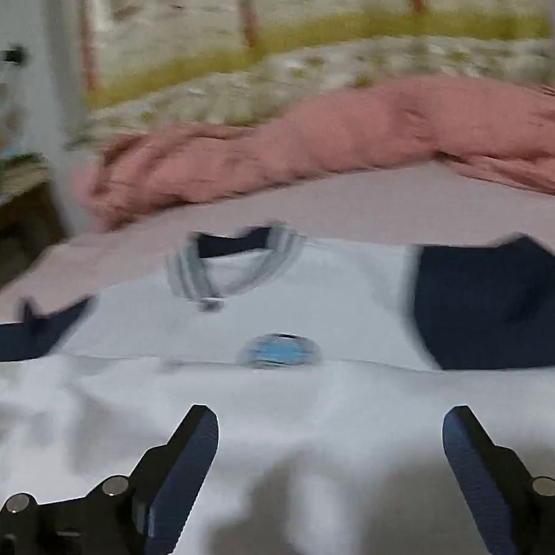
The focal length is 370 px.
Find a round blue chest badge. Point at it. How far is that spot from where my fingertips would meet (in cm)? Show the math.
Where the fingertips would meet: pixel (334, 414), depth ≈ 12.9 cm
Round blue chest badge: pixel (282, 350), depth ≈ 30.6 cm
Ahead = object depth - fingertip depth = 30.6 - 12.9 = 17.7 cm
Right of the fingertips ≈ -4.2 cm
Down from the fingertips ≈ -0.5 cm
Total distance = √(ahead² + right² + down²) = √(17.7² + (-4.2)² + (-0.5)²) = 18.2 cm
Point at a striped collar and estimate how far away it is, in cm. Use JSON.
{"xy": [283, 257], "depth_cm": 43.3}
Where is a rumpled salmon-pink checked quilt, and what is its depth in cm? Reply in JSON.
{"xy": [393, 139], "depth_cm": 74.3}
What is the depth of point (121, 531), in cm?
5.7
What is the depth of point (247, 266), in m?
0.45
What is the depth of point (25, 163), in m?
1.04
